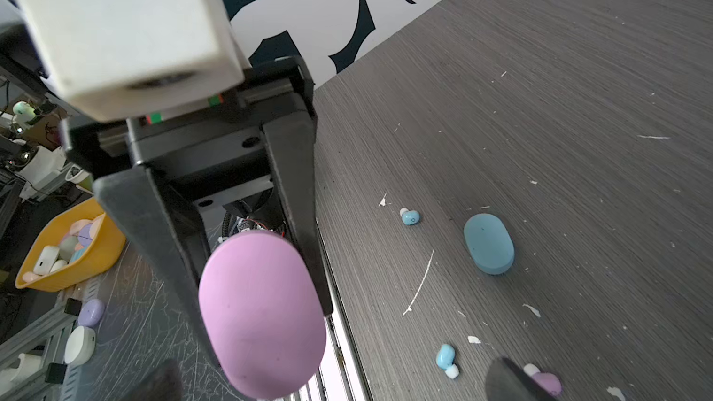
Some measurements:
For the pink charging case at <262, 314>, the width is 4 centimeters.
From the viewpoint of this photo, the blue case at <489, 243> is 32 centimeters away.
The z-distance from the camera to the pink charging case at <262, 314> is 11 centimeters.
The width across the blue case at <489, 243> works out to 4 centimeters.
Measured along its longest side, the pink charging case at <262, 314> is about 6 centimeters.
